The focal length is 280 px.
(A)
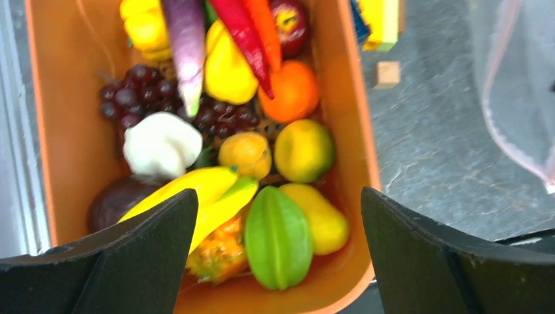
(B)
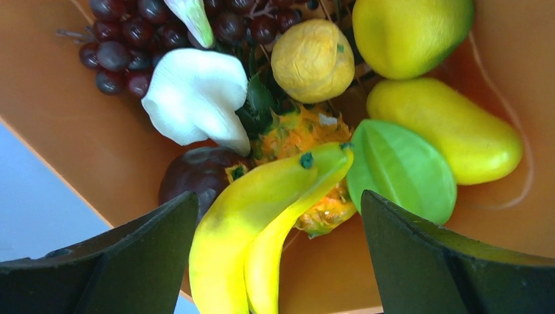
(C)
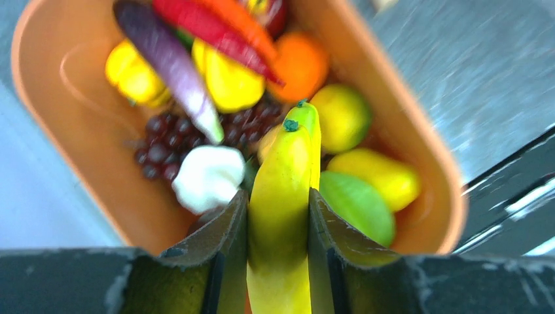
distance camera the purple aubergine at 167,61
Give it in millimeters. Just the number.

283

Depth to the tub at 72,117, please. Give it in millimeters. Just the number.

282

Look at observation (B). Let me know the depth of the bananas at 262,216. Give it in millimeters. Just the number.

152

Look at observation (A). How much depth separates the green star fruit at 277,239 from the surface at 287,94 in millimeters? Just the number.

51

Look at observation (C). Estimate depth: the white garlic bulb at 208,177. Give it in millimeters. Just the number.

309

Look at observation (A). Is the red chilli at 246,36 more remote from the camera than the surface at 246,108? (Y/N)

N

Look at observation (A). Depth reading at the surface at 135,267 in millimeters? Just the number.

84

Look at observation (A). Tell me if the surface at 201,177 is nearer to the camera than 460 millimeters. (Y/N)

Y

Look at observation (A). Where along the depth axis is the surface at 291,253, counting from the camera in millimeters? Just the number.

266

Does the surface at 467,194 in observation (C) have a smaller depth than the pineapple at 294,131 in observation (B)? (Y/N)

N

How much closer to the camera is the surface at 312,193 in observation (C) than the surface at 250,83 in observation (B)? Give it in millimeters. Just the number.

100

